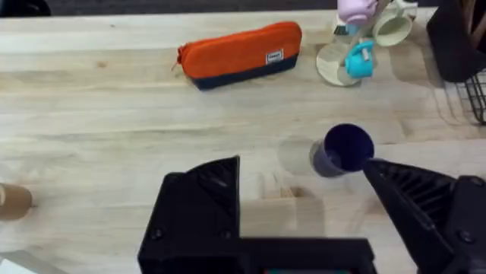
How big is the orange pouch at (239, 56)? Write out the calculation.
Real size ≈ 23.0 cm
Opposite edges: (183, 69), (300, 43)
Apparent size = √((300 - 183)² + (69 - 43)²) = 120 px
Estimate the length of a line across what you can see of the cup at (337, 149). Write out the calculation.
Real size ≈ 7.5 cm
Opposite edges: (325, 137), (360, 170)
Apparent size = √((360 - 325)² + (170 - 137)²) = 48 px
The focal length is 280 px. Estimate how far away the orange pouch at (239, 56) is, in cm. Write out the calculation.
Distance = focal length × real size / apparent size = 280 × 23.0 / 120 = 53.7 cm
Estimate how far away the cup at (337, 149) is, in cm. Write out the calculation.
Distance = focal length × real size / apparent size = 280 × 7.5 / 48 = 43.8 cm
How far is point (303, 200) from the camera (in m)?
0.491
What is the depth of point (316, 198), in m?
0.493
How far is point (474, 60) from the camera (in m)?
0.461
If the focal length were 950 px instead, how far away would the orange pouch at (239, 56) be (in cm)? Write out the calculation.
Distance = focal length × real size / apparent size = 950 × 23.0 / 120 = 182.1 cm
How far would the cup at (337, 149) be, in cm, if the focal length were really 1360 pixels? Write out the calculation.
Distance = focal length × real size / apparent size = 1360 × 7.5 / 48 = 212.5 cm
